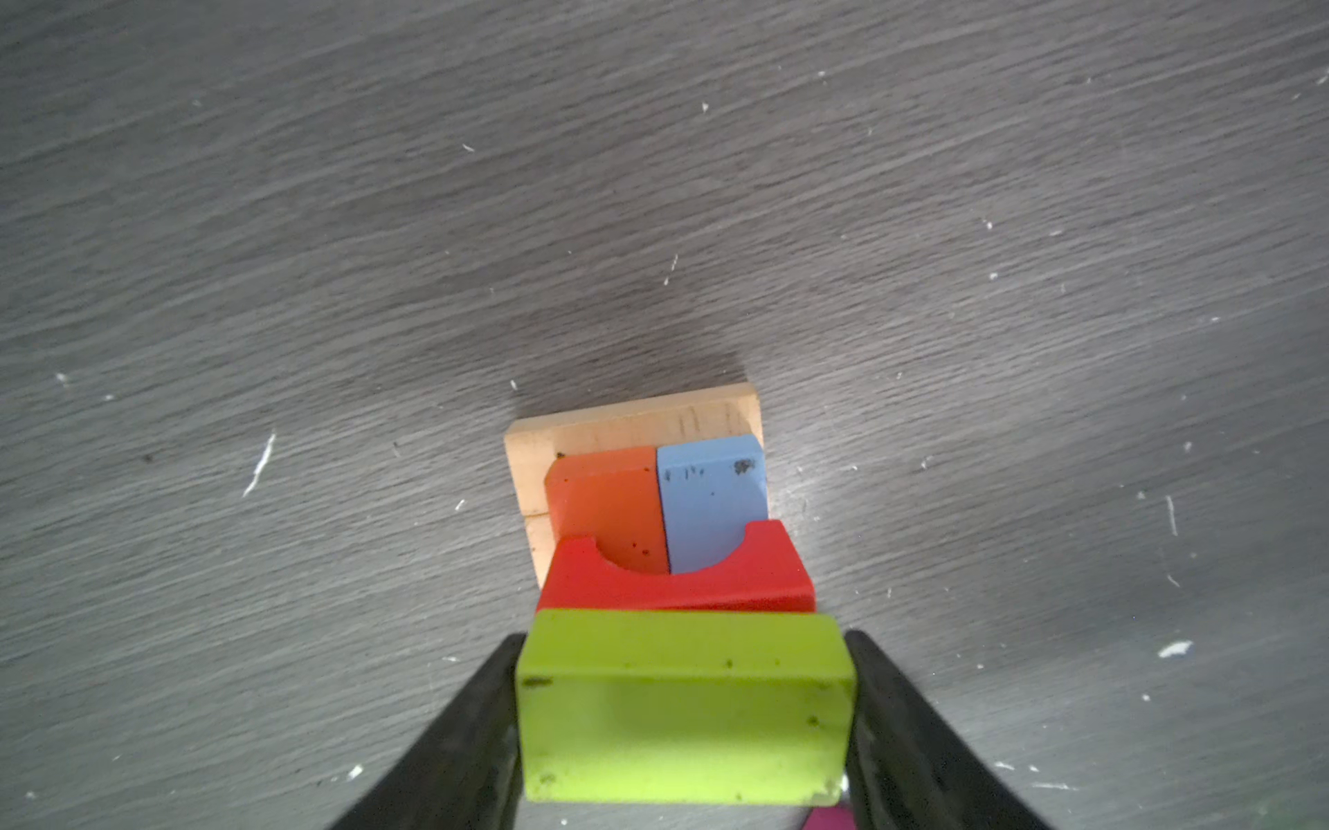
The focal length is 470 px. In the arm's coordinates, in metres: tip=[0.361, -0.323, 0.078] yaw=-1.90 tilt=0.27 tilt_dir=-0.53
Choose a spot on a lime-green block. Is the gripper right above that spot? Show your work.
Lime-green block: at (671, 707)
Going straight down, the gripper lands at: (674, 666)
Gap right in the picture ≈ -0.001 m
Gap up in the picture ≈ 0.004 m
Picture right, in the arm's axes = (cos(yaw), sin(yaw)) = (cos(-1.90), sin(-1.90)) = (-0.323, -0.946)
Picture up, in the arm's axes = (-sin(yaw), cos(yaw)) = (0.946, -0.323)
Move = gap right × picture right + gap up × picture up = -0.001 × (-0.323, -0.946) + 0.004 × (0.946, -0.323) = (0.004, 0.000) m
Goal = tip + move = (0.361, -0.323) + (0.004, 0.000) = (0.365, -0.323) m
Distance to move = √(0.004² + 0.000²) = 0.004 m
Lined up (within 0.02 m)? 0.004 < 0.02, so yes
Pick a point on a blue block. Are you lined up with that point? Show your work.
Blue block: at (713, 474)
Going straight down, the gripper lands at: (674, 666)
Gap right in the picture ≈ 0.012 m
Gap up in the picture ≈ 0.025 m
Picture right, in the arm's axes = (cos(yaw), sin(yaw)) = (cos(-1.90), sin(-1.90)) = (-0.323, -0.946)
Picture up, in the arm's axes = (-sin(yaw), cos(yaw)) = (0.946, -0.323)
Move = gap right × picture right + gap up × picture up = 0.012 × (-0.323, -0.946) + 0.025 × (0.946, -0.323) = (0.020, -0.019) m
Goal = tip + move = (0.361, -0.323) + (0.020, -0.019) = (0.381, -0.342) m
Distance to move = √(0.020² + (-0.019)²) = 0.028 m
Lined up (within 0.02 m)? 0.028 ≥ 0.02, so no
